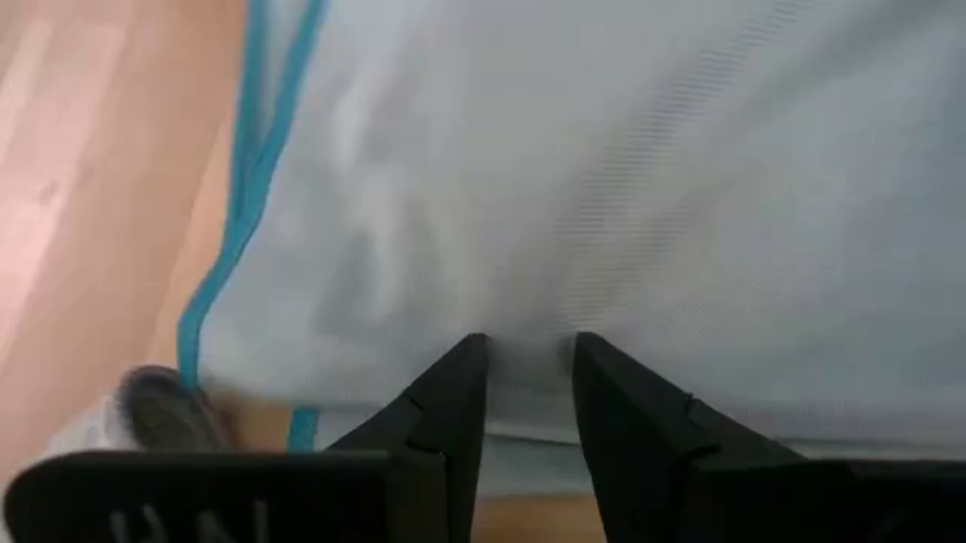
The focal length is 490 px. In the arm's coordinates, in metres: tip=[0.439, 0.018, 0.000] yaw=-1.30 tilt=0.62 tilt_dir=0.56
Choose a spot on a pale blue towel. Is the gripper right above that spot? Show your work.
Pale blue towel: pixel (527, 340)
Where the gripper would land: (536, 363)
Gap right in the picture ≈ -0.002 m
Gap up in the picture ≈ 0.005 m
Picture right, in the arm's axes = (cos(yaw), sin(yaw)) = (cos(-1.30), sin(-1.30)) = (0.267, -0.964)
Picture up, in the arm's axes = (-sin(yaw), cos(yaw)) = (0.964, 0.267)
Move = gap right × picture right + gap up × picture up = -0.002 × (0.267, -0.964) + 0.005 × (0.964, 0.267) = (0.004, 0.003) m
New position = tip + move = (0.439, 0.018) + (0.004, 0.003) = (0.443, 0.021) m
Length of the move = √(0.004² + 0.003²) = 0.005 m
Lined up (within 0.02 m)? 0.005 < 0.02, so yes
